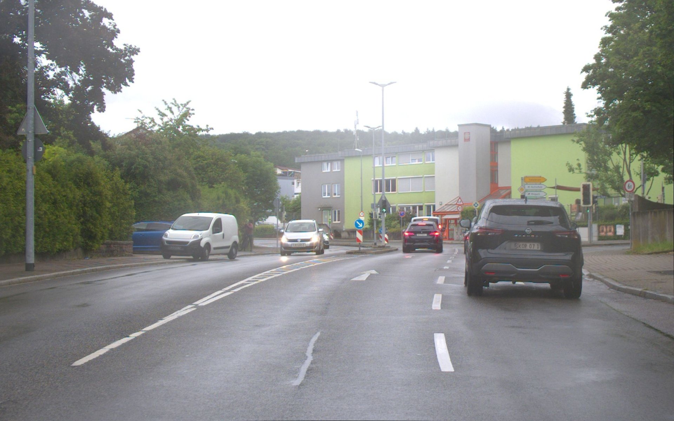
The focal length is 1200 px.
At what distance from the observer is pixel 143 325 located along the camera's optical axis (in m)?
14.3

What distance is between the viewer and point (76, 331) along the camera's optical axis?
44.9ft

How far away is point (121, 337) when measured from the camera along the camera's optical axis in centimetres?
1321

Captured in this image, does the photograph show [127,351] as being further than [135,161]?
No

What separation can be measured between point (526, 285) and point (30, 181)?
1747 cm

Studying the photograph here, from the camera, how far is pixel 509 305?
1840 centimetres

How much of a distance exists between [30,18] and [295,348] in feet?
83.2

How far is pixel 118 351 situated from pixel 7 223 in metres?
19.7

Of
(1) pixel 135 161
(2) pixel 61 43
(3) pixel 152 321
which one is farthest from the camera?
(1) pixel 135 161

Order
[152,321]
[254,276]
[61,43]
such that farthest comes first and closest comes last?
[61,43], [254,276], [152,321]

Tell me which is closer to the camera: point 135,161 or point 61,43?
point 61,43

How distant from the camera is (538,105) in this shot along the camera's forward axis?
74149 millimetres

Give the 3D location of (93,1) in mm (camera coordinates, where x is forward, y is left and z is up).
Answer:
(35110, 7034, 5926)

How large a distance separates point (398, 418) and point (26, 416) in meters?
2.57

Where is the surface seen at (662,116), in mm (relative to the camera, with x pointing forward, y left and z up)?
(46031, -12551, 3413)

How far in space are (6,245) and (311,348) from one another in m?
20.2

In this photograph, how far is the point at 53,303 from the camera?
18.5 m

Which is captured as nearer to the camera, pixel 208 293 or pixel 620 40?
pixel 208 293

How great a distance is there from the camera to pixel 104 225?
38677 millimetres

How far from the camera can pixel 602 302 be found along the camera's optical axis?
1862 centimetres

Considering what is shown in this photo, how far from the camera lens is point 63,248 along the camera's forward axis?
35.0 meters

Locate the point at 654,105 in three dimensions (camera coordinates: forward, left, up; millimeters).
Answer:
(46080, -12261, 3852)

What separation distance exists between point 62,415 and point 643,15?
4376 centimetres
